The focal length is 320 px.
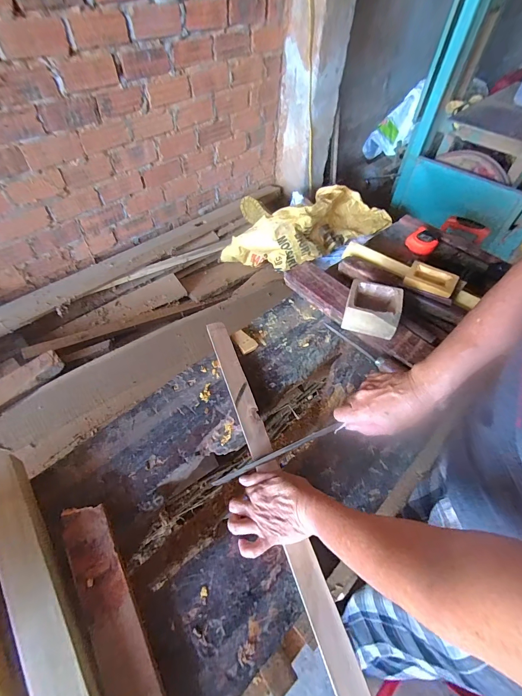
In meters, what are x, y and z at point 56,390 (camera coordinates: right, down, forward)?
(-0.524, 0.108, 0.823)

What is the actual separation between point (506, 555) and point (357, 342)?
1.651 ft

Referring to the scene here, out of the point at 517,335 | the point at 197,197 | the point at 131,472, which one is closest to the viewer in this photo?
the point at 517,335

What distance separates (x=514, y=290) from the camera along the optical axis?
1.142 ft

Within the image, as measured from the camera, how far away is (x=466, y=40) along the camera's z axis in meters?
1.372

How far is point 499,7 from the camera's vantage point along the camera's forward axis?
1.401 metres

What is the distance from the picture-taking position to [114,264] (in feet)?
4.041

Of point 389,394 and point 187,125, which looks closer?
point 389,394

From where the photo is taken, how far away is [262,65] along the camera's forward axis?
1322mm

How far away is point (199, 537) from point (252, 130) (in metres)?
1.658

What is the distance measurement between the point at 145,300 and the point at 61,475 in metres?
0.893

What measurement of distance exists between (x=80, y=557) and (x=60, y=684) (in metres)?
0.120

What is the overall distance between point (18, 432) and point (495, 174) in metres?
2.132

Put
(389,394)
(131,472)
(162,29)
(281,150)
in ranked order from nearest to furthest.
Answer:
(389,394)
(131,472)
(162,29)
(281,150)

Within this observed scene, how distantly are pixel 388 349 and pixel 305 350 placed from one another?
157mm

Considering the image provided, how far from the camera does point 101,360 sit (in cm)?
87.9

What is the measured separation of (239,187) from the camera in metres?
1.659

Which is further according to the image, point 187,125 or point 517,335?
point 187,125

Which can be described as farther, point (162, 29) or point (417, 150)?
point (417, 150)

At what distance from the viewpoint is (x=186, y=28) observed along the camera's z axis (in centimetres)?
108.6

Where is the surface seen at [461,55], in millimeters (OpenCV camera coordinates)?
(871, -1275, 1399)

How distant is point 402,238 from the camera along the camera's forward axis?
0.859 m

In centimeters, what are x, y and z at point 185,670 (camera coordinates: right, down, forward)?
(-8.7, 36.9, 37.4)
